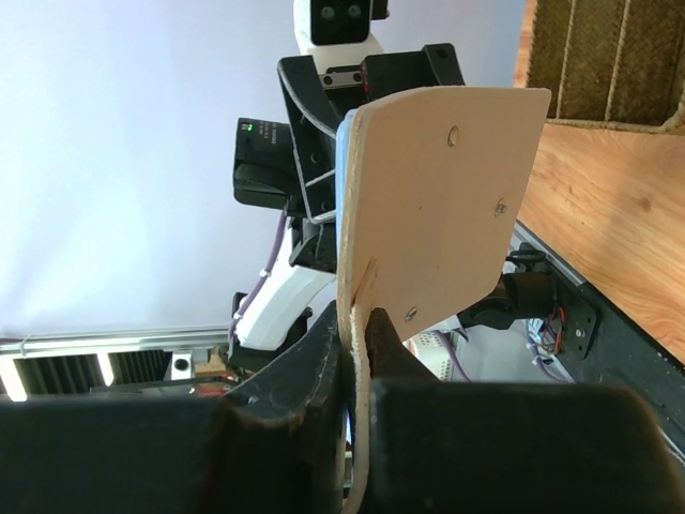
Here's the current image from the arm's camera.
**Question:** Is the point at (102, 148) or the point at (630, 66) the nearer one?
a: the point at (630, 66) b: the point at (102, 148)
**Answer:** a

**Question:** The point at (587, 134) — depth?
a: 110 centimetres b: 75 centimetres c: 36 centimetres d: 52 centimetres
**Answer:** d

**Question:** The woven tray seen at (656, 64) is how far from the camera?
a: 38 centimetres b: 20 centimetres c: 11 centimetres d: 6 centimetres
**Answer:** a

**Question:** In this picture, how far from the camera is the point at (590, 318)?
a: 24 centimetres b: 51 centimetres
**Answer:** b

**Question:** How far apart are the point at (590, 318) and the point at (117, 189) in real space, point to point?
a: 48 centimetres b: 74 centimetres c: 114 centimetres d: 31 centimetres
**Answer:** b

**Question:** Please tell me the depth of the point at (639, 51) as seen from the camera.
a: 37 centimetres b: 144 centimetres c: 73 centimetres
**Answer:** a

**Question:** Is the camera more than 40 centimetres away from the point at (169, 167)?
a: Yes b: No
**Answer:** a

**Question:** camera to the point at (117, 189) distance pls
a: 79 centimetres b: 52 centimetres
**Answer:** a

